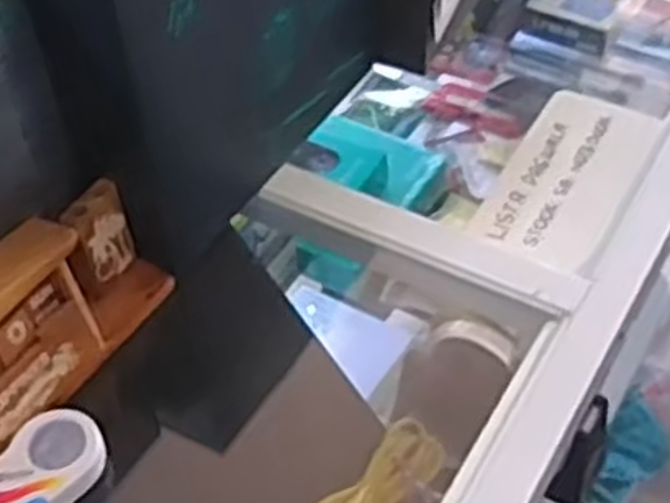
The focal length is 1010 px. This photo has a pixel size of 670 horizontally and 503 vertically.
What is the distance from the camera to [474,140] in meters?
1.028

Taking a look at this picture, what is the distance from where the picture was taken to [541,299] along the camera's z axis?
0.576 m

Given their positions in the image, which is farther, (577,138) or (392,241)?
(577,138)

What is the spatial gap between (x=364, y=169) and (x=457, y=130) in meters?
0.197

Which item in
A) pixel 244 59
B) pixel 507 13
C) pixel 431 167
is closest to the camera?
pixel 244 59

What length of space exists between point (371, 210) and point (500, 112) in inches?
17.30

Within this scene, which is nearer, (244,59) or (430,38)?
(244,59)

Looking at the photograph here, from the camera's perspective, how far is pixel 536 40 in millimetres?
1125

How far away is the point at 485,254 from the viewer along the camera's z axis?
60.5cm

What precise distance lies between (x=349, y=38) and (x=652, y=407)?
87.9 centimetres

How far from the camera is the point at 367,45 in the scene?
0.698 metres

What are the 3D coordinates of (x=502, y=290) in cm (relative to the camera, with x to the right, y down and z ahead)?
(9.6, 2.3, 57.9)

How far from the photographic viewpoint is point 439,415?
75.0 cm

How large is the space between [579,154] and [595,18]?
0.503 metres

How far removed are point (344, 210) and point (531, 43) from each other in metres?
0.575

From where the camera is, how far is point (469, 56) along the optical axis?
112.5cm

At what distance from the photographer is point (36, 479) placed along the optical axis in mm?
502

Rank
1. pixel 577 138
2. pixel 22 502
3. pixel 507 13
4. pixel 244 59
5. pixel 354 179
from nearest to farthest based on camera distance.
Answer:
pixel 22 502, pixel 244 59, pixel 577 138, pixel 354 179, pixel 507 13

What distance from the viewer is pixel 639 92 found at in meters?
1.069

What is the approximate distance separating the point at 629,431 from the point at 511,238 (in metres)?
0.774

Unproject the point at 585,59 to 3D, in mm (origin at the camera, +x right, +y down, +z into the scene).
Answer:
(273, -209, 1101)

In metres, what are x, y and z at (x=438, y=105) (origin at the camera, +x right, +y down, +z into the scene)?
(0.106, -0.150, 1.037)
